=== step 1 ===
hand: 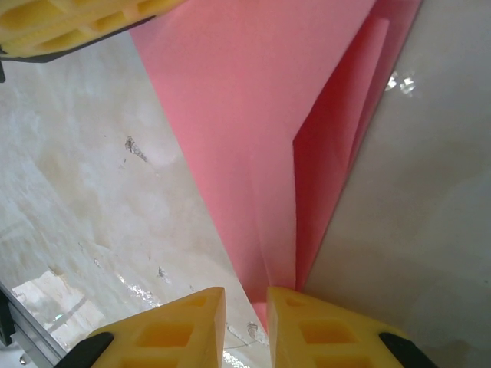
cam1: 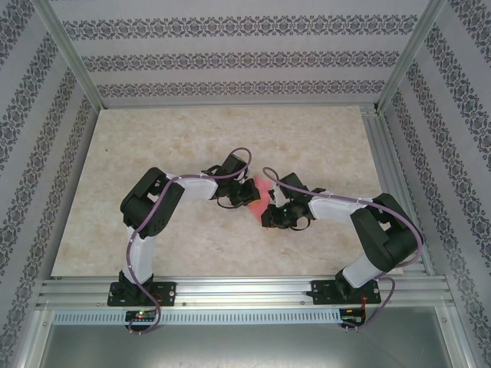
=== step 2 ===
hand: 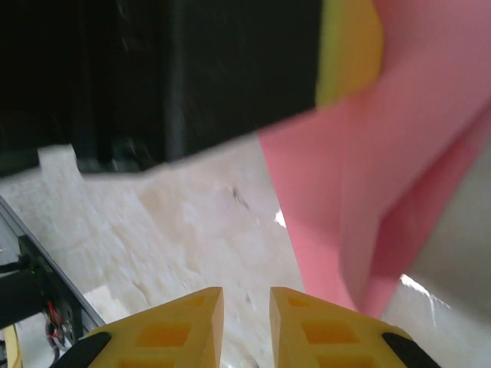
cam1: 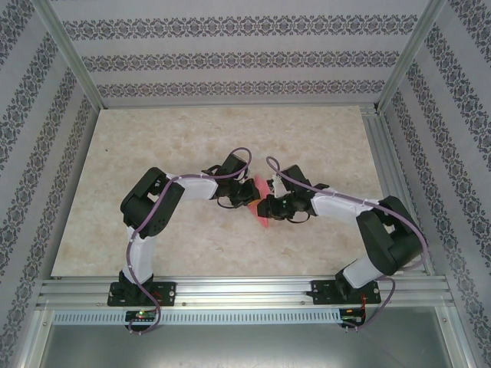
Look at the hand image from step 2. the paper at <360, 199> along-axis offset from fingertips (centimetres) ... 2.4
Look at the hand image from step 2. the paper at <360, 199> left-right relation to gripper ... right
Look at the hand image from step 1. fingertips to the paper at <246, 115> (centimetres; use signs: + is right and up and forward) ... (-0.1, +5.5, +1.2)
